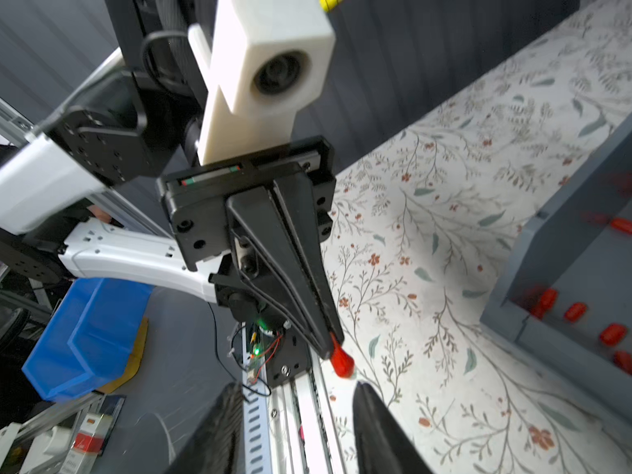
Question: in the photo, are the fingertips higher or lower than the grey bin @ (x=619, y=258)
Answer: lower

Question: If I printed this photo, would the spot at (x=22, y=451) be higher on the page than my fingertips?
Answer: no

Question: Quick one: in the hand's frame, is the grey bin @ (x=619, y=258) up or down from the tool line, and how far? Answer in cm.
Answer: down by 4.8

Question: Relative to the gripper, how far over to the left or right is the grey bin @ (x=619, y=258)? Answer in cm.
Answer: right by 31.4

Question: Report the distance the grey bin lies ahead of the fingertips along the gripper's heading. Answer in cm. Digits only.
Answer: 17.6

